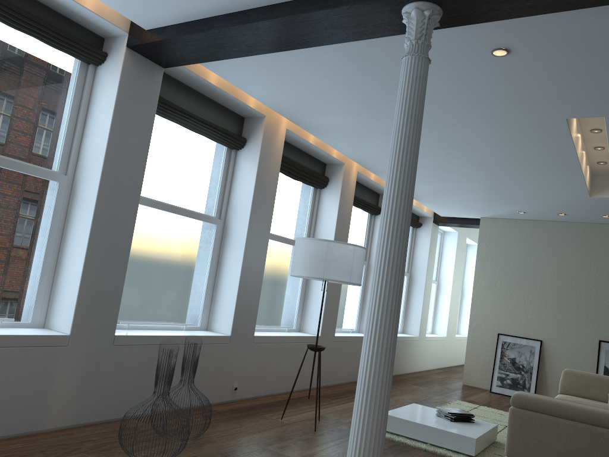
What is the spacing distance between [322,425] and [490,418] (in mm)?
2621

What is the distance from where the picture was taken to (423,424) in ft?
16.0

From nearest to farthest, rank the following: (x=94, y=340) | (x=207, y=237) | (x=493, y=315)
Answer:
(x=94, y=340), (x=207, y=237), (x=493, y=315)

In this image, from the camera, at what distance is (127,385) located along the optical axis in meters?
4.30

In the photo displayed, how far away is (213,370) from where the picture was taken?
17.0 feet

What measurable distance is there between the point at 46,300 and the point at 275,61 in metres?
2.56

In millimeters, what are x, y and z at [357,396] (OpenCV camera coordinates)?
(273, 871, 2733)

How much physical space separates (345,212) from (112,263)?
380 centimetres

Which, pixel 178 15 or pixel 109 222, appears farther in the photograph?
pixel 109 222

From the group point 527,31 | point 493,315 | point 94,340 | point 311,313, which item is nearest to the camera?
point 527,31

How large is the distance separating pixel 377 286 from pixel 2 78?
297 centimetres

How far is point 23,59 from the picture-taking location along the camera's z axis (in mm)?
3789

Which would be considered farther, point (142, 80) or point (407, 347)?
point (407, 347)

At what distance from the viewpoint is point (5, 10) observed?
352 cm

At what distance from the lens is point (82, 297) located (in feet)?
12.8

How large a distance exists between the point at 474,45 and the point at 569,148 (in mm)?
2320

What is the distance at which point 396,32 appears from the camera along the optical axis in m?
3.26

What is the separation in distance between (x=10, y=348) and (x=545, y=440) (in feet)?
12.6

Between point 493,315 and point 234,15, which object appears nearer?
point 234,15

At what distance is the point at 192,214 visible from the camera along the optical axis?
5.25 metres

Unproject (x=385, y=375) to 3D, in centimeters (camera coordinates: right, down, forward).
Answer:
(41, 75, 269)

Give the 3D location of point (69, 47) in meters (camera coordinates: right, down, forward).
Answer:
(-1.76, -1.36, 3.97)

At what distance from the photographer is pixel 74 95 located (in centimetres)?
413
